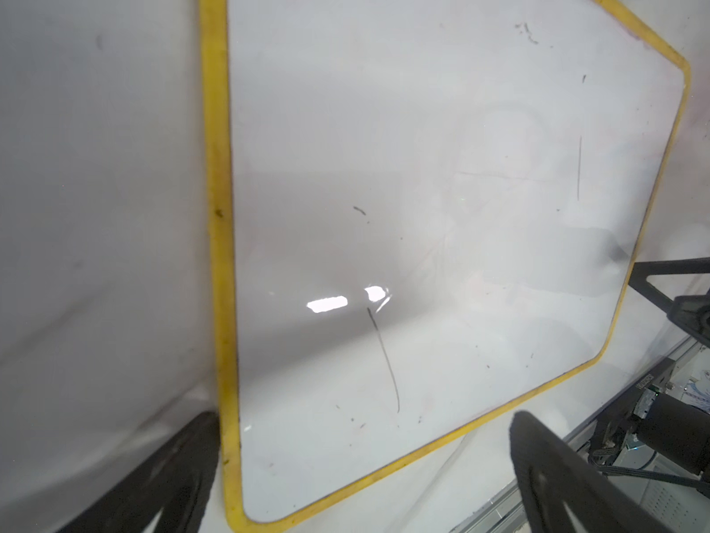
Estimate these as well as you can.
From where this photo was taken, how far away is the point at (697, 167)? Round it. -> Approximately 0.24 m
Give me the range from the camera to the point at (368, 262). Round it. -> Approximately 0.11 m
please estimate depth for the point at (249, 49)
Round it. -> Approximately 0.07 m
Tell me the distance between the point at (161, 20) and the point at (249, 49). Round it. -> Approximately 0.02 m
How far into the scene is the point at (624, 105), counting from the camera? Round it. -> Approximately 0.16 m
From this vantage point, how far off is the point at (464, 46)? Round it. -> Approximately 0.10 m
